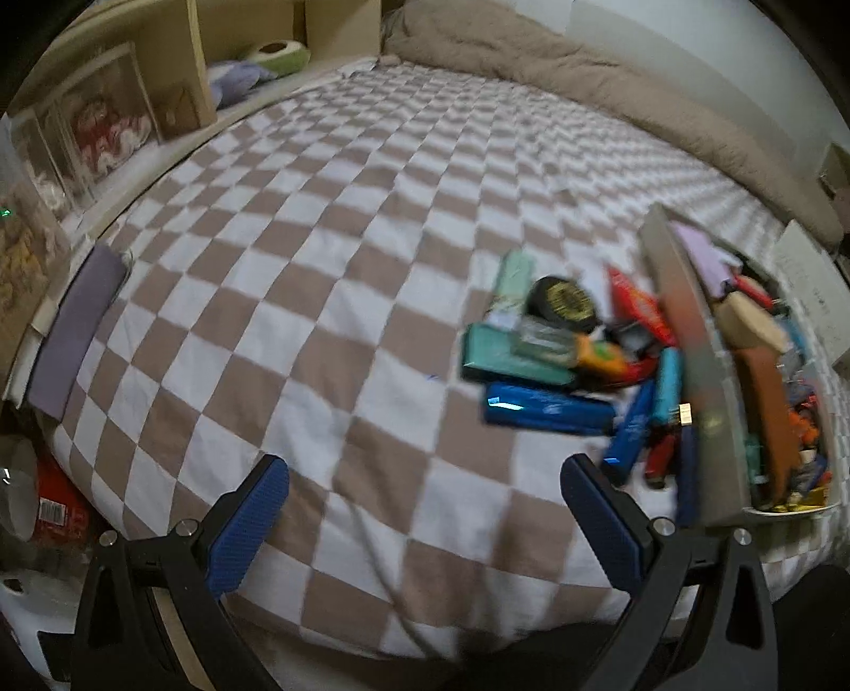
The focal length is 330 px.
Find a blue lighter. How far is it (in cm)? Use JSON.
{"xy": [518, 406], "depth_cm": 15.6}
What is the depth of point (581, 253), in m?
0.250
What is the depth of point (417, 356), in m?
0.172
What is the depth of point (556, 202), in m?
0.296
